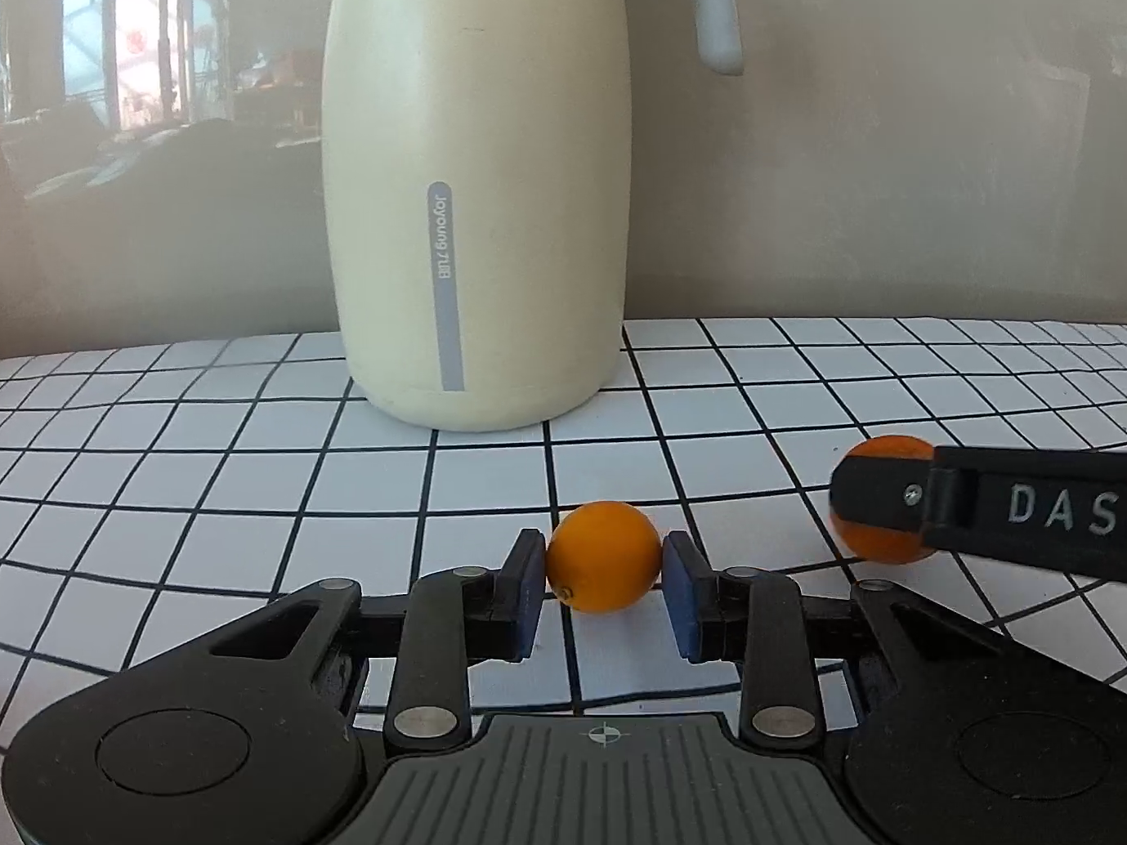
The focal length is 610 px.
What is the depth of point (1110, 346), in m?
0.372
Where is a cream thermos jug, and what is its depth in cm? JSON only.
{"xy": [476, 57], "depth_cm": 18.0}
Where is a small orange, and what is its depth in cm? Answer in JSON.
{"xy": [603, 555], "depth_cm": 14.2}
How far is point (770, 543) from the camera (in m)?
0.202
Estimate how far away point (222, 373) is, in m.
0.285
